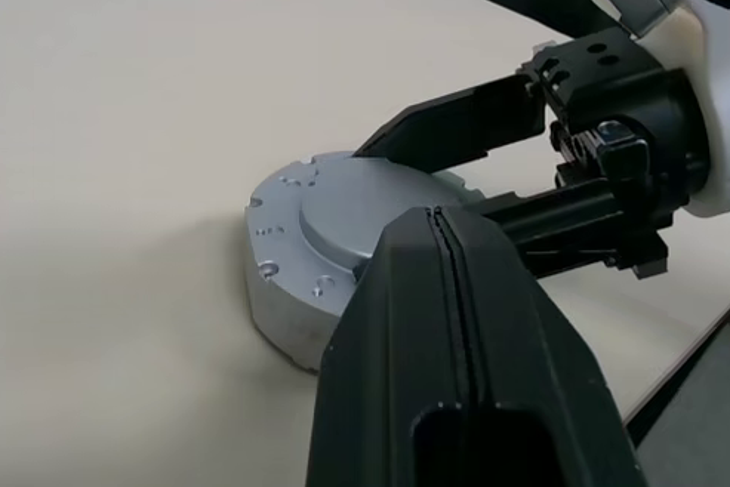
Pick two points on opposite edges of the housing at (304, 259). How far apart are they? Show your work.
Actual span: about 7.2 cm
Endpoints: (252, 315), (396, 164)
Apparent span = sqrt((396 - 252)^2 + (315 - 164)^2) = 209 px
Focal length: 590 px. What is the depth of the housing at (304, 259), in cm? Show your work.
Distance from the camera = focal length * actual span / apparent span = 590 * 7.2 / 209 = 20.3 cm
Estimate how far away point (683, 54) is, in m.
0.156
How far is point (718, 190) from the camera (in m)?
0.160
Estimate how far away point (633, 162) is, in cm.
15.2
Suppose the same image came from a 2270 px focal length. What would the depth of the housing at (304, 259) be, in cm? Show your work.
Distance from the camera = focal length * actual span / apparent span = 2270 * 7.2 / 209 = 78.2 cm
